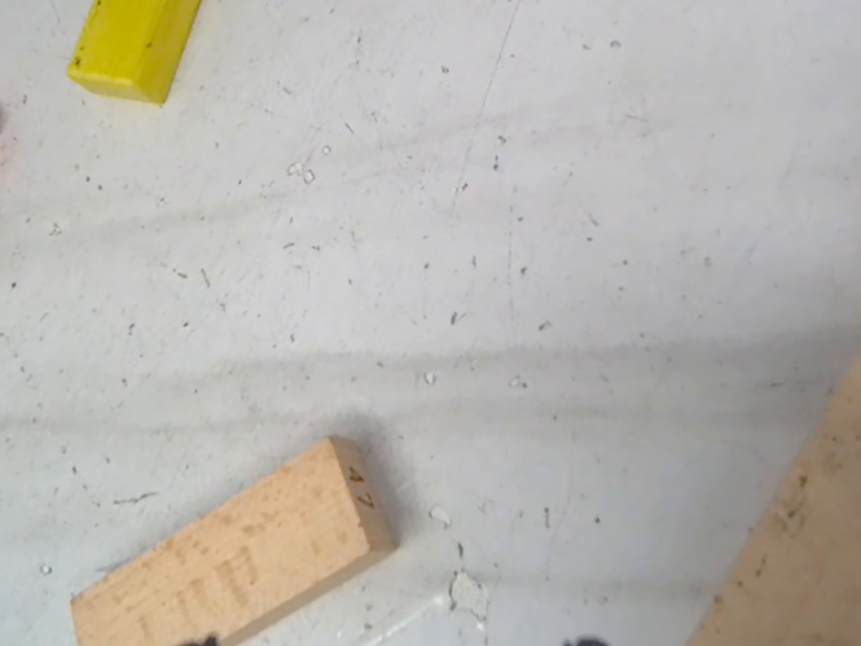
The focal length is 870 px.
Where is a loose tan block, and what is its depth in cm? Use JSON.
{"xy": [233, 571], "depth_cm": 18.8}
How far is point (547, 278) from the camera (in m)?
0.20
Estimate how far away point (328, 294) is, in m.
0.22
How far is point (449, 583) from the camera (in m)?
0.18
